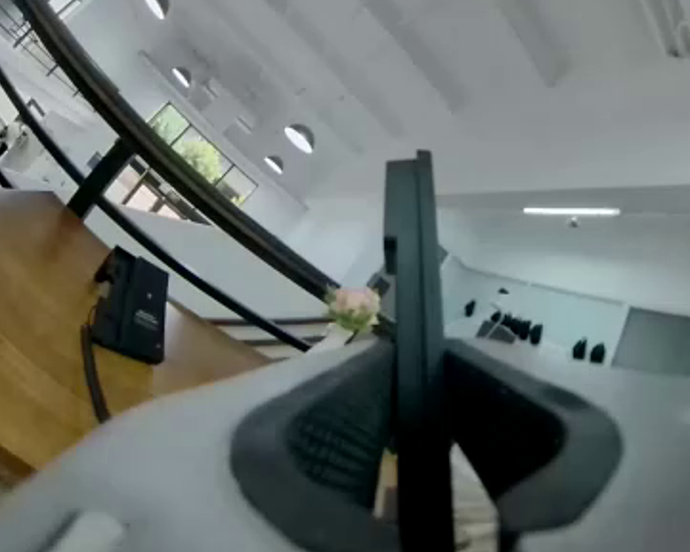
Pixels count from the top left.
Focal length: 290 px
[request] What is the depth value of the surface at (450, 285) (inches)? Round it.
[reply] 189
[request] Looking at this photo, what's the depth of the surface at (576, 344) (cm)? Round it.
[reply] 273
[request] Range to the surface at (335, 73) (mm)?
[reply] 4114
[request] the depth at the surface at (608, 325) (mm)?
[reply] 2503
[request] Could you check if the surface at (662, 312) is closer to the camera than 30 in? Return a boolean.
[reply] false
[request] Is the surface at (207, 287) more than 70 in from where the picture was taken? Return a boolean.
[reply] false
